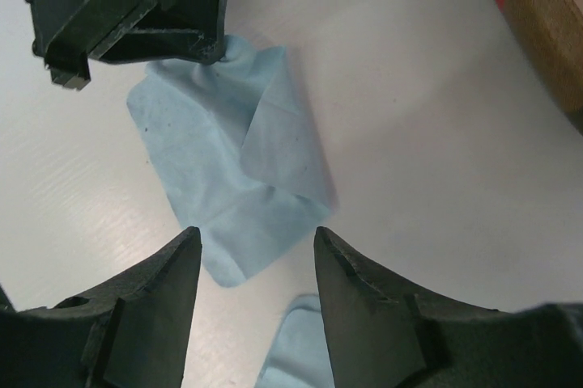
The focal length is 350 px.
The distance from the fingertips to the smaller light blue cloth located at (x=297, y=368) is 8.9 cm.
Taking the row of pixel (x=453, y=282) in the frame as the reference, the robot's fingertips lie above it.
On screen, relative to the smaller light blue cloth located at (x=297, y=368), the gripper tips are higher.
